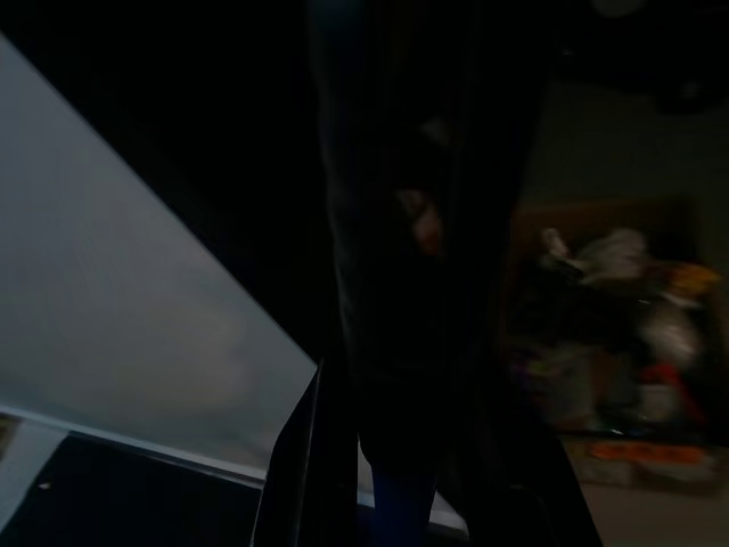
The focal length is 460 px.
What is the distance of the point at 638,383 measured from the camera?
2.006 feet

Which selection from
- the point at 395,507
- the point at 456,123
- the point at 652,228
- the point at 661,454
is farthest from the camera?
the point at 652,228

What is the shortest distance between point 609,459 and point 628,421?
0.220ft

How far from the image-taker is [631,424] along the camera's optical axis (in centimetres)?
58.7

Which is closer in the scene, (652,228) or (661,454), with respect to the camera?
(661,454)

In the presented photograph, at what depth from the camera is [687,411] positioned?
580 mm

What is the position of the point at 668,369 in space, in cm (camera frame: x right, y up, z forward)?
(41.0, -14.4, 60.6)

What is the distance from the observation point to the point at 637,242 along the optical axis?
75.5cm

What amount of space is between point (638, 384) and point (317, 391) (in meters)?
0.67

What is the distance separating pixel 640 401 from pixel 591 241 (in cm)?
32.3

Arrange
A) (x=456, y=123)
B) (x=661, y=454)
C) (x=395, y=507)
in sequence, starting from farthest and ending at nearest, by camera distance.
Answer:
(x=661, y=454), (x=395, y=507), (x=456, y=123)

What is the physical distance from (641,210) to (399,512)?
0.91 metres

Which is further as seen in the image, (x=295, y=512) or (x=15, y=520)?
(x=15, y=520)

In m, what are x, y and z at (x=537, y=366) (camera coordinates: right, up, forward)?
(0.255, -0.152, 0.667)

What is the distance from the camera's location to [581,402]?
61.4 centimetres

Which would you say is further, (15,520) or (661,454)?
(15,520)

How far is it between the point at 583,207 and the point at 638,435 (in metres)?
0.45

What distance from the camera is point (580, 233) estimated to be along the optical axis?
0.85 metres

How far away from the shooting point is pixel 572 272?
2.474 ft

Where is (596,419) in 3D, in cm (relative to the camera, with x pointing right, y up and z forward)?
(30.7, -20.8, 59.6)

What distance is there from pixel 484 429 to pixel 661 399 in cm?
65.7

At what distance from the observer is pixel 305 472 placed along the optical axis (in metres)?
0.07

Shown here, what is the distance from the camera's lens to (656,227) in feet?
2.68
